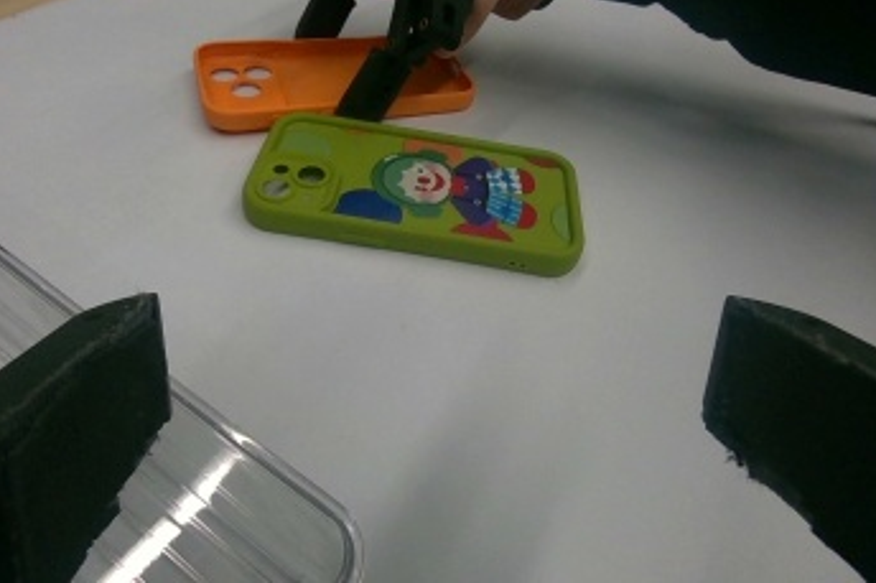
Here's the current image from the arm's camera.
1. Work out how far the orange case at (268, 80) is from the camera's viewpoint. Give it in inches.
12.5 in or so.
2. What's the distance to the green clown-print case at (362, 182) from the camera position? Give it in inches.
It's about 10.0 in away.
3. Next: overall length of the green clown-print case at (362, 182). Give it in inches.
My estimate is 5.9 in.
